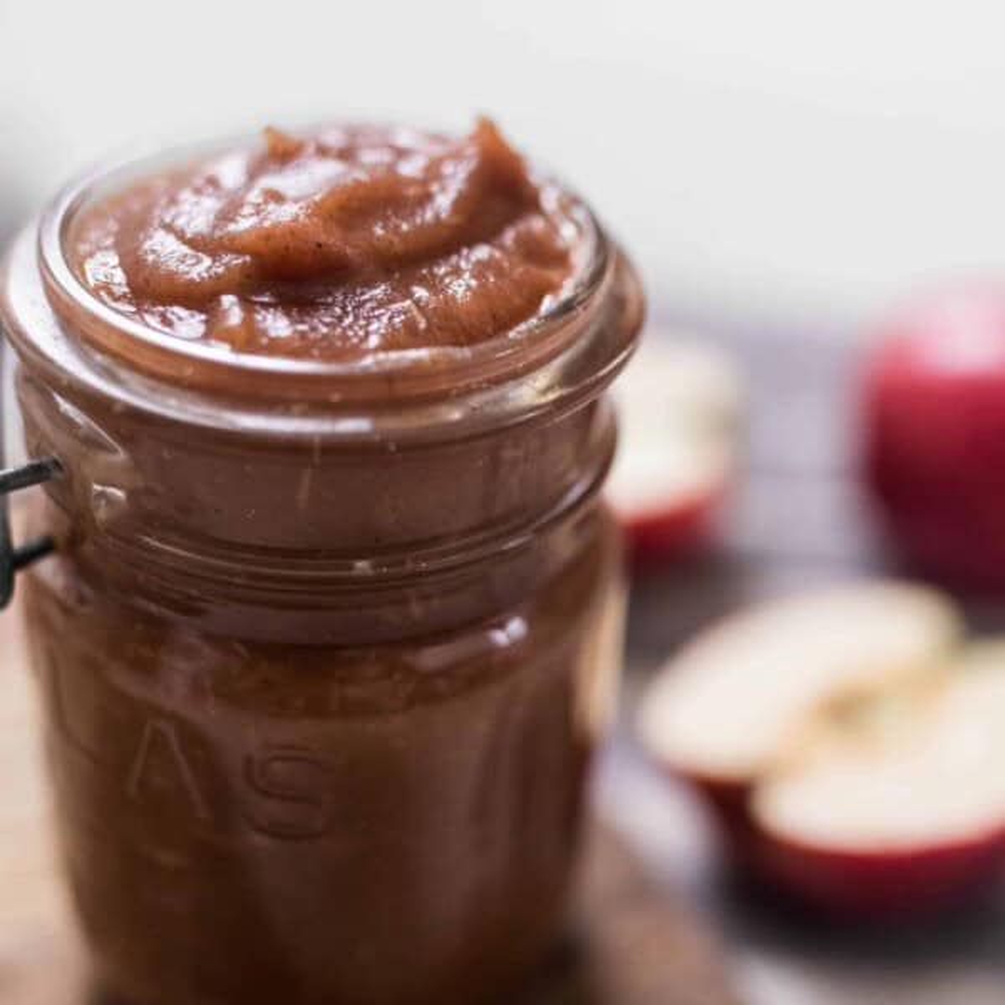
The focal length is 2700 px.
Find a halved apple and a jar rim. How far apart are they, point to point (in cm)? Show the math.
Halved apple: pixel (784, 680), depth ≈ 44.8 cm
Jar rim: pixel (304, 372), depth ≈ 31.8 cm
Offset in the image plane ≈ 8.3 cm
Depth offset = 44.8 − 31.8 = 13.0 cm
Straight-line distance = √(offset in the image plane² + depth offset²) = √(8.3² + 13.0²) = 15.4 cm
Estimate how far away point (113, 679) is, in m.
0.343
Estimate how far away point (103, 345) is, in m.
0.326
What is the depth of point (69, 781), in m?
0.361
